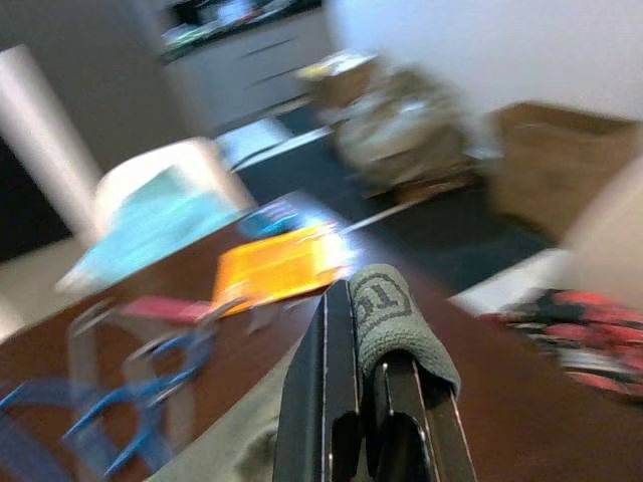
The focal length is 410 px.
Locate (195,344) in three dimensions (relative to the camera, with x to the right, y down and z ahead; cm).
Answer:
(-13.7, 11.1, 43.7)

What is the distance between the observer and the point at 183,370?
16.14 inches

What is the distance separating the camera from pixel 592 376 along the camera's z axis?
44.4cm

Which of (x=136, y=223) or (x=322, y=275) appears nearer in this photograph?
(x=322, y=275)

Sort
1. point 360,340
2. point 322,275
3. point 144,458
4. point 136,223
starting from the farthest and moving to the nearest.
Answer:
point 136,223
point 322,275
point 144,458
point 360,340

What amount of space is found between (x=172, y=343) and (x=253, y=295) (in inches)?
3.99

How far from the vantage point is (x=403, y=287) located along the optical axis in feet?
0.318

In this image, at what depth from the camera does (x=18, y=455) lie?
1.229 ft

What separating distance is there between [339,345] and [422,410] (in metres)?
0.020

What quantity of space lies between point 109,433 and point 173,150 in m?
0.713

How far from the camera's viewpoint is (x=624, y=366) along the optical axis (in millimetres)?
439

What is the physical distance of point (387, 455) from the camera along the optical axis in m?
0.069

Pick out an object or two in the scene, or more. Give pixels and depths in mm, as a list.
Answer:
- grey-green garment [387,306]: 87 mm

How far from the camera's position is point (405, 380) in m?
0.071

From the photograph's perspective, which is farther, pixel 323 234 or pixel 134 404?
pixel 323 234

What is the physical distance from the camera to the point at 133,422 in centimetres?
37.3

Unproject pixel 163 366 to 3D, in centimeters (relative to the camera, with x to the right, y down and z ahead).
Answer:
(-16.5, 12.9, 42.1)

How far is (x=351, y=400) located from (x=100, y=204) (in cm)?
100.2
